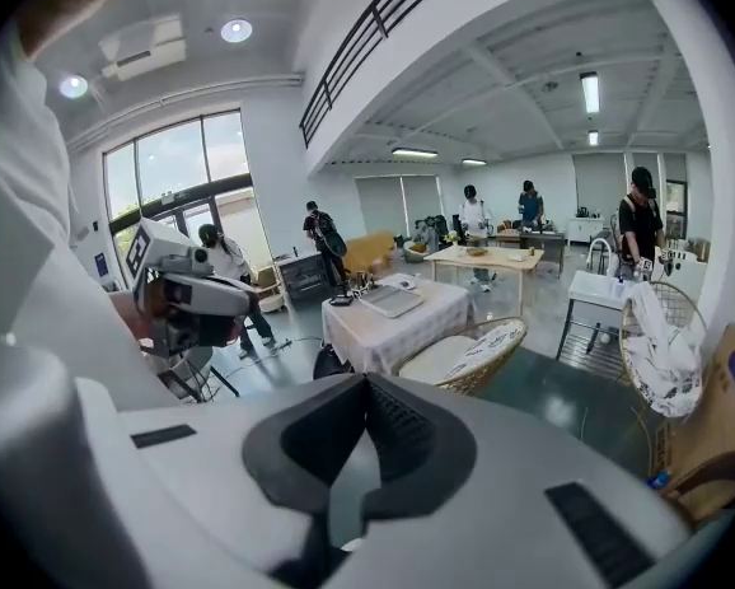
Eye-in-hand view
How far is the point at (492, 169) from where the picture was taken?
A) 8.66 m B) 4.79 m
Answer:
B) 4.79 m
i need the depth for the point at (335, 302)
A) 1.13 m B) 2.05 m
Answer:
A) 1.13 m
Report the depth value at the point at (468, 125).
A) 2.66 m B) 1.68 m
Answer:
A) 2.66 m
